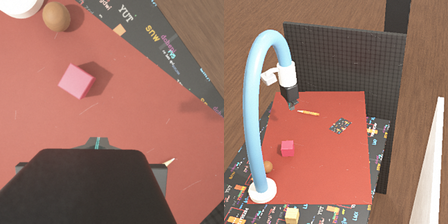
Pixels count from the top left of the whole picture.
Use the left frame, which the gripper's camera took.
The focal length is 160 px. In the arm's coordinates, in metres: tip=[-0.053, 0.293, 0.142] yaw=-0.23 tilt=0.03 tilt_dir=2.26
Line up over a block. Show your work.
Block: pixel (76, 81)
Going straight down, the gripper lands at: (106, 114)
Offset right in the image ≈ -0.047 m
Offset up in the image ≈ 0.060 m
Image right, in the arm's axes = (cos(yaw), sin(yaw)) = (cos(-0.23), sin(-0.23)) = (0.974, -0.228)
Image up, in the arm's axes = (-sin(yaw), cos(yaw)) = (0.228, 0.974)
Move = offset right × image right + offset up × image up = -0.047 × (0.974, -0.228) + 0.060 × (0.228, 0.974) = (-0.032, 0.069) m
Target = tip + move = (-0.053, 0.293) + (-0.032, 0.069) = (-0.085, 0.362) m
Length of the move = √((-0.032)² + 0.069²) = 0.076 m
Lined up before the move (within 0.02 m)? 0.076 ≥ 0.02, so no
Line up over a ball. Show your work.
Ball: pixel (56, 16)
Going straight down, the gripper lands at: (106, 114)
Offset right in the image ≈ -0.077 m
Offset up in the image ≈ 0.157 m
Image right, in the arm's axes = (cos(yaw), sin(yaw)) = (cos(-0.23), sin(-0.23)) = (0.974, -0.228)
Image up, in the arm's axes = (-sin(yaw), cos(yaw)) = (0.228, 0.974)
Move = offset right × image right + offset up × image up = -0.077 × (0.974, -0.228) + 0.157 × (0.228, 0.974) = (-0.039, 0.170) m
Target = tip + move = (-0.053, 0.293) + (-0.039, 0.170) = (-0.092, 0.463) m
Length of the move = √((-0.039)² + 0.170²) = 0.174 m
Lined up before the move (within 0.02 m)? 0.174 ≥ 0.02, so no
